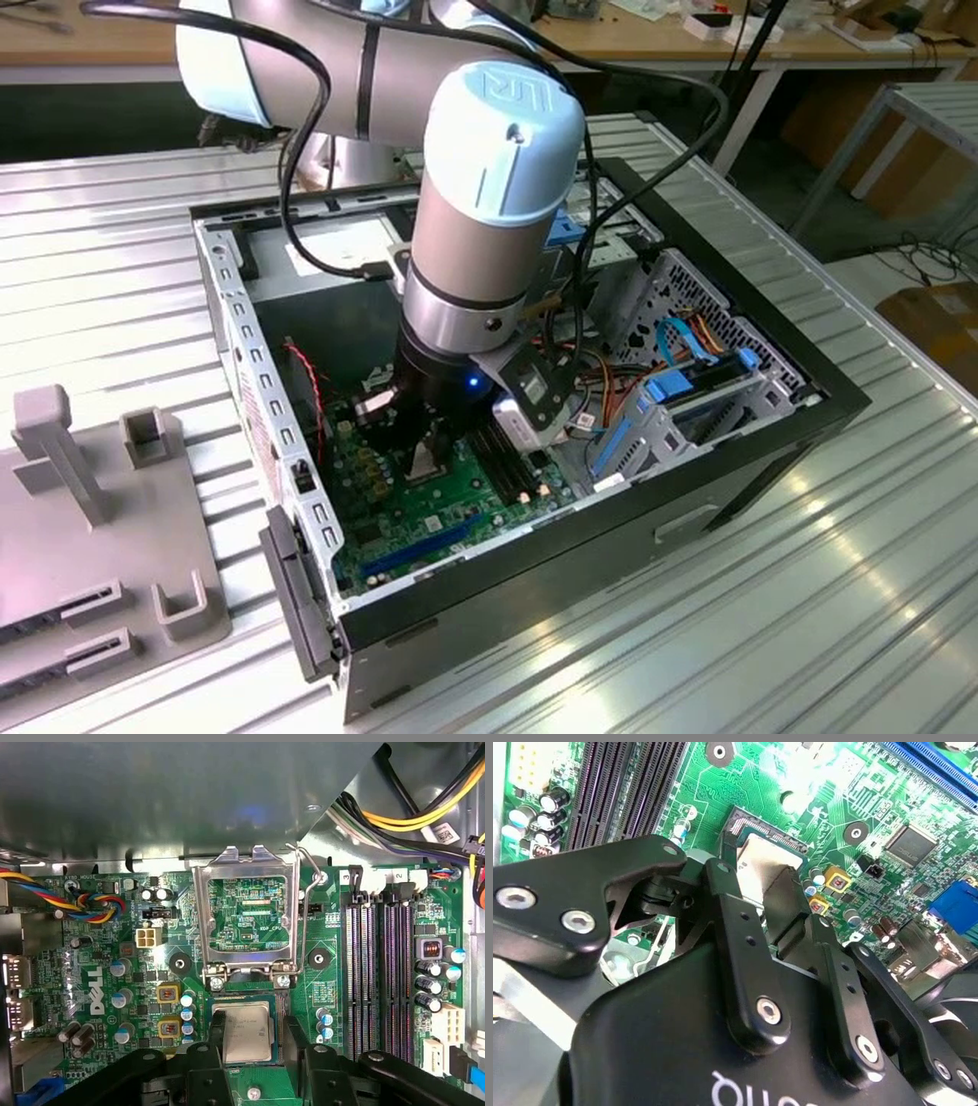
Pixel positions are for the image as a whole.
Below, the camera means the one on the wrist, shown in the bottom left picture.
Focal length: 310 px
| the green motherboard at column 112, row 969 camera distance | 158 mm |
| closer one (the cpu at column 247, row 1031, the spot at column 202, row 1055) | the spot at column 202, row 1055 |
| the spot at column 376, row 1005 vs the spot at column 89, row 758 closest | the spot at column 89, row 758 |
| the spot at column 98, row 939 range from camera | 167 mm |
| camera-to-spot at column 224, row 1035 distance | 143 mm |
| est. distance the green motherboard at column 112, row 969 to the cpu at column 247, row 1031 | 77 mm |
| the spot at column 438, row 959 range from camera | 163 mm |
